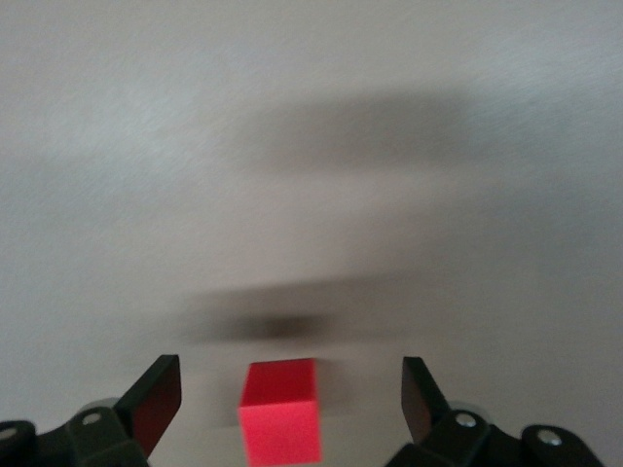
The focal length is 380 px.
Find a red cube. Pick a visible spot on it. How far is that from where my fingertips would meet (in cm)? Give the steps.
Where the fingertips would meet: at (290, 380), depth ≈ 16.4 cm
Red cube: at (281, 412), depth ≈ 16.5 cm
Ahead = object depth - fingertip depth = 16.5 - 16.4 = 0.1 cm
Right of the fingertips ≈ -0.4 cm
Down from the fingertips ≈ 1.5 cm
Straight-line distance = √(ahead² + right² + down²) = √(0.1² + (-0.4)² + 1.5²) = 1.6 cm
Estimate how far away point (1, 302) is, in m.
0.193
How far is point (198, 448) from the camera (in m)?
0.216
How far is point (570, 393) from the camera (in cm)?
20.6
